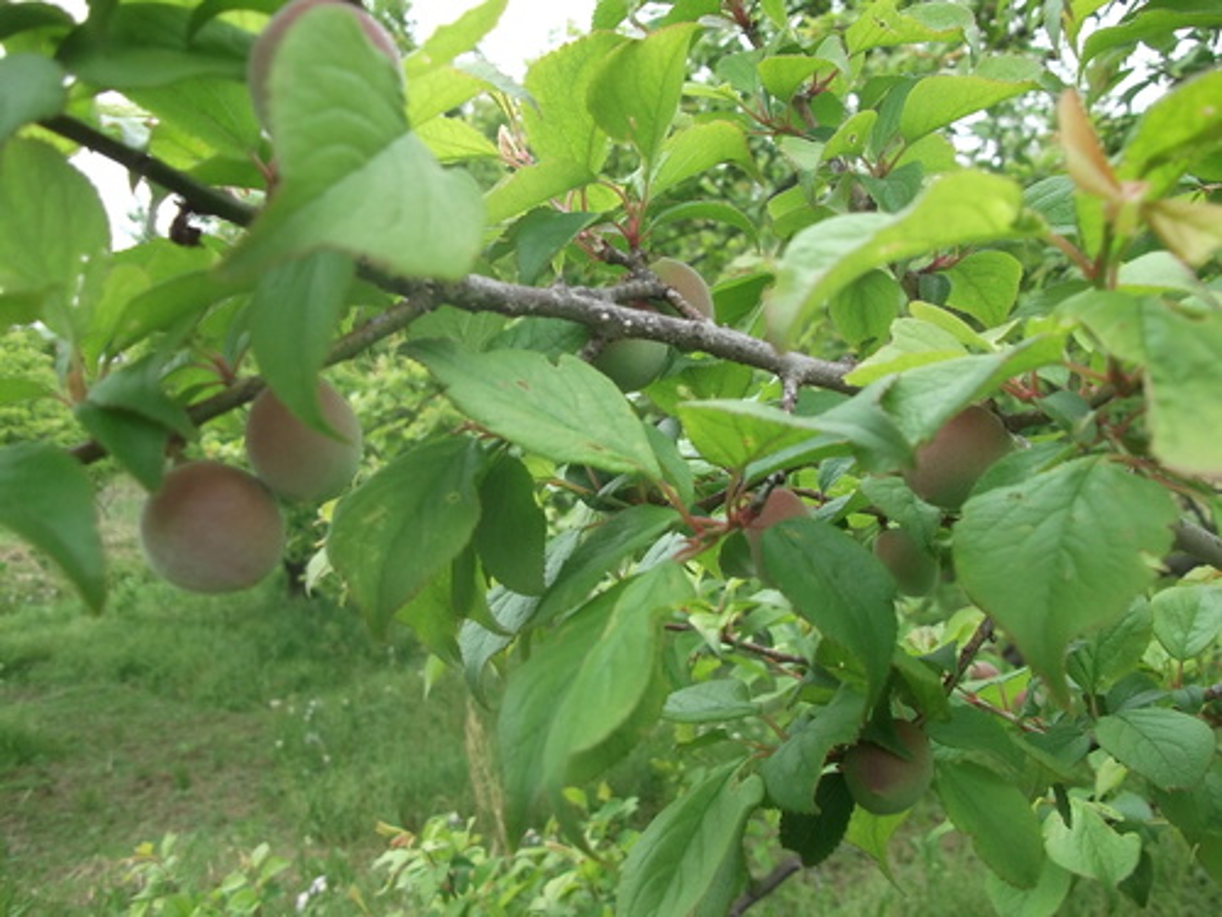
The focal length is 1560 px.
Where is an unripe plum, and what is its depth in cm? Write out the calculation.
Location: (211, 529)
Opposite edges: (140, 517), (282, 541)
Size in pixels = √((282 - 140)² + (541 - 517)²) = 144 px
Actual size ≈ 3.4 cm
Depth = focal length · actual size / size in pixels = 1560 · 3.4 / 144 = 36.8 cm
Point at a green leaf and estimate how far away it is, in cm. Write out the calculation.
Location: (587, 690)
Opposite edges: (507, 813), (673, 566)
Size in pixels = √((673 - 507)² + (813 - 566)²) = 298 px
Actual size ≈ 6.5 cm
Depth = focal length · actual size / size in pixels = 1560 · 6.5 / 298 = 34.0 cm
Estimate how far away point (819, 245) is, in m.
0.296
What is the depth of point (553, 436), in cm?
36.6
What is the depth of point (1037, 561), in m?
0.327
